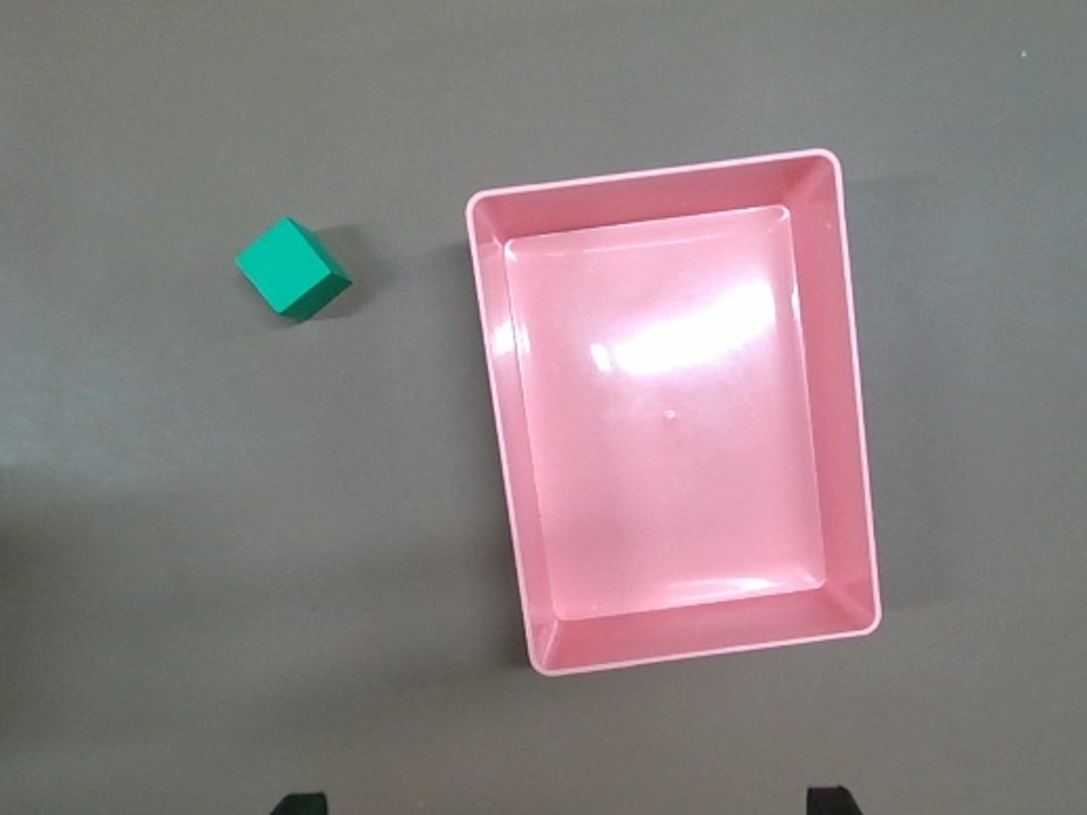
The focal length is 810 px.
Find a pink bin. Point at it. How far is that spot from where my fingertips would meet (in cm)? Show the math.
Where the fingertips would meet: pixel (569, 801), depth ~ 16.4 cm
Pink bin: pixel (671, 319), depth ~ 61.6 cm
Forward = object depth - fingertip depth = 61.6 - 16.4 = 45.2 cm
Right of the fingertips ~ 4.7 cm
Down from the fingertips ~ -20.1 cm
Distance = sqrt(forward**2 + right**2 + down**2) = sqrt(45.2**2 + 4.7**2 + (-20.1)**2) = 49.7 cm
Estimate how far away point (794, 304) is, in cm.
61.4
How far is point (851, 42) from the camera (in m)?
0.592
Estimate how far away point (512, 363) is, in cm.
59.8
